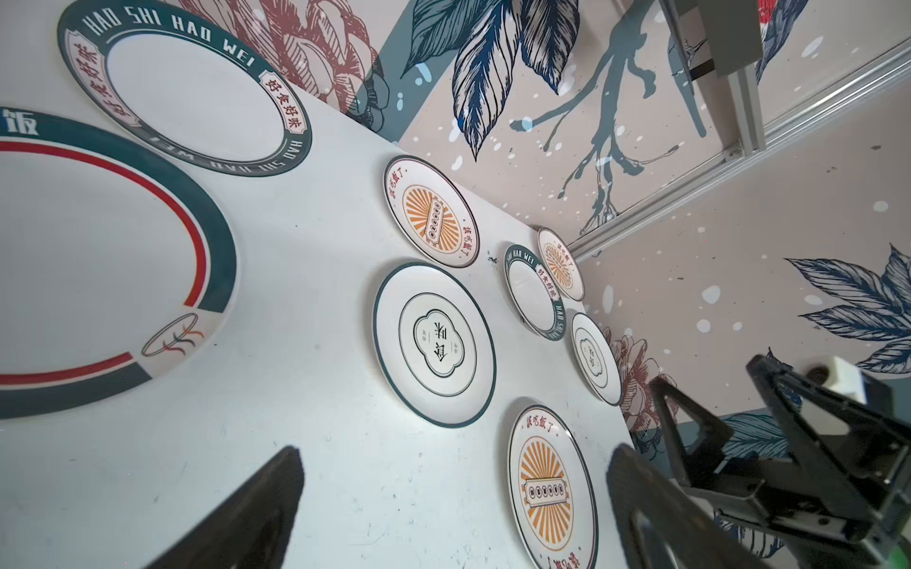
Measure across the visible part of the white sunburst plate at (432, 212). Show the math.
Actual size ≈ 17.9 cm
Edges: (390, 161), (472, 262)
Apparent size = √((472 − 390)² + (262 − 161)²) = 130 px
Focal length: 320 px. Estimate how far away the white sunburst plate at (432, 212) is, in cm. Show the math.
Distance from the camera = focal length × actual size / apparent size = 320 × 17.9 / 130 = 44.1 cm
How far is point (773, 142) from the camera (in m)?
0.614
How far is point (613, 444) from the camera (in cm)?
58.0
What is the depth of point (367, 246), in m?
0.370
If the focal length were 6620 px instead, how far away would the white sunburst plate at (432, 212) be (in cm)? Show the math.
Distance from the camera = focal length × actual size / apparent size = 6620 × 17.9 / 130 = 911.5 cm
